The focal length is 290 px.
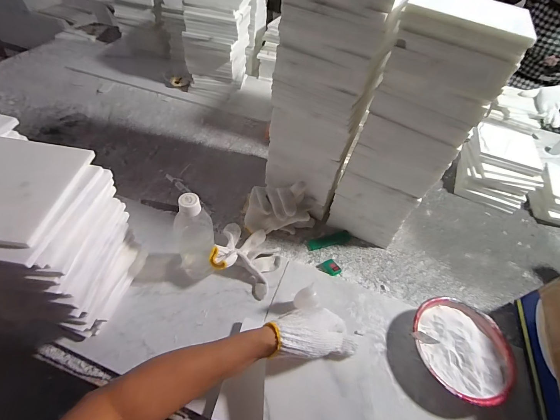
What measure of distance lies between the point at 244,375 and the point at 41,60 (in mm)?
1331

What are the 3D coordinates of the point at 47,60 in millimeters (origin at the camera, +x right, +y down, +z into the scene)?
(-874, -561, 1091)

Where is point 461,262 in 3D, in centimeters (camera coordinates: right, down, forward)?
(41.5, 12.1, 66.4)

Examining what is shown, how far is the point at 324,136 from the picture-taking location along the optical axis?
0.531m

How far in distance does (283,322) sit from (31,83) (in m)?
1.169

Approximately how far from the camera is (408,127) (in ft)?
1.526

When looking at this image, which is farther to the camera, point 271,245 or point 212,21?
point 212,21

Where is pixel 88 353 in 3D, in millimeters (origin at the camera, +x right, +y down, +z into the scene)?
(-315, 236, 476)

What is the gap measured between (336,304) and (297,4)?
50.3 centimetres

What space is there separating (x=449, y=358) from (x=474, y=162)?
0.524 metres

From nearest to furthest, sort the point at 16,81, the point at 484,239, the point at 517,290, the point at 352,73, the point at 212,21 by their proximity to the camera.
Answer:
1. the point at 352,73
2. the point at 517,290
3. the point at 484,239
4. the point at 212,21
5. the point at 16,81

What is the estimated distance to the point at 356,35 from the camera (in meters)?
0.413

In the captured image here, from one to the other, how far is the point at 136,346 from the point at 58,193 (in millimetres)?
283

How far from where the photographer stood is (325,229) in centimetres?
69.6

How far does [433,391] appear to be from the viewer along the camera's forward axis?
1.553 feet

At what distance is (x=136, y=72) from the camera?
1158 millimetres

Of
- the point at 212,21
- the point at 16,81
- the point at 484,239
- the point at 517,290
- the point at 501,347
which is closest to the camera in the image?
the point at 501,347

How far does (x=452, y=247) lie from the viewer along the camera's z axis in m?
0.689

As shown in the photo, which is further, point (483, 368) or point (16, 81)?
point (16, 81)

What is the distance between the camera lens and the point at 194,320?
52.3cm

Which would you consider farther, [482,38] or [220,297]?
[220,297]

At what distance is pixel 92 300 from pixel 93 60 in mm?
1088

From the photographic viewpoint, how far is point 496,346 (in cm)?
50.0
